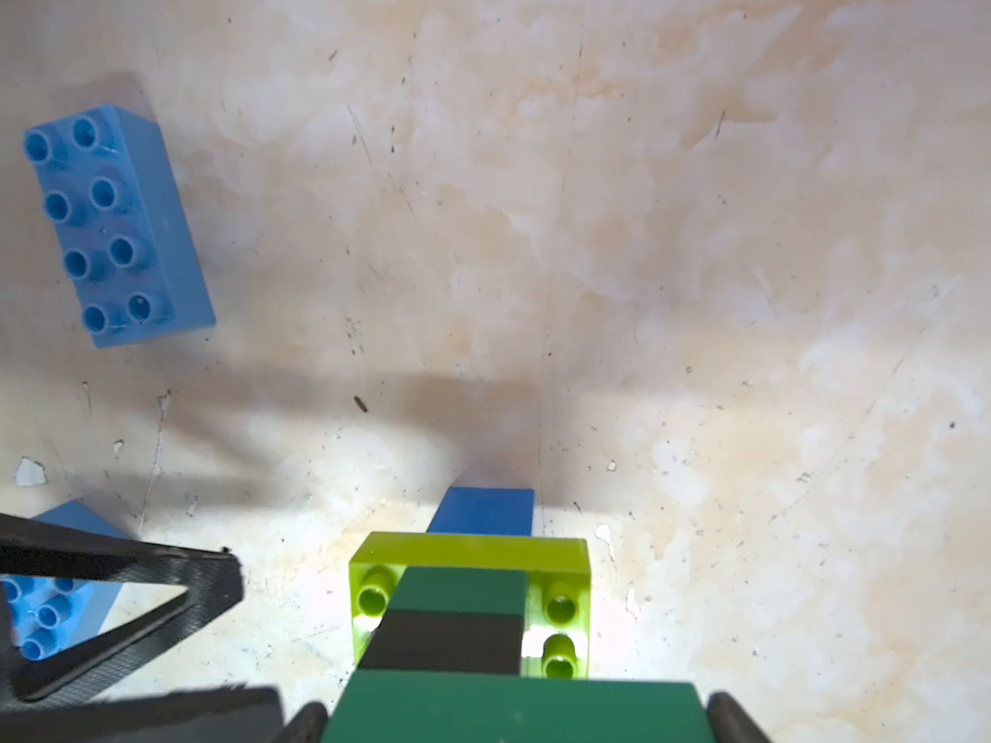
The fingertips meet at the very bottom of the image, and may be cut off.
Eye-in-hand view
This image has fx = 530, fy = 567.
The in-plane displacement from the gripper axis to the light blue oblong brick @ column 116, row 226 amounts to 0.125 meters to the left and 0.067 meters up.
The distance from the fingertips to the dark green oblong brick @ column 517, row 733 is 0.012 meters.
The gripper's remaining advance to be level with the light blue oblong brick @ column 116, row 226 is 0.110 meters.
